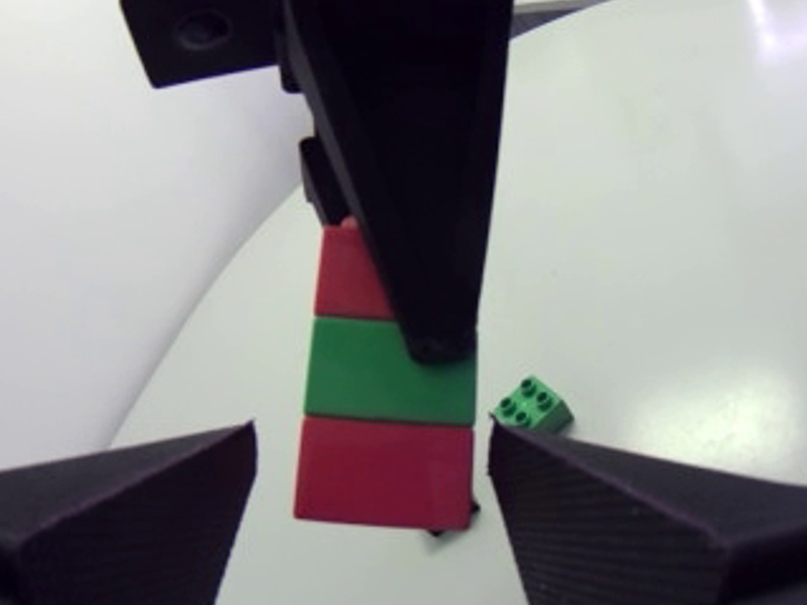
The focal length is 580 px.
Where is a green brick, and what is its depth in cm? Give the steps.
Position in the image: (370, 380)
Endpoints: (310, 365), (474, 376)
Span in pixels = √((474 - 310)² + (376 - 365)²) = 164 px
Actual span ≈ 3.0 cm
Distance = focal length · actual span / span in pixels = 580 · 3.0 / 164 = 10.6 cm
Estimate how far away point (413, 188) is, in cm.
10.3
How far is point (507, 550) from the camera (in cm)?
26.7
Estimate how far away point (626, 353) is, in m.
0.311
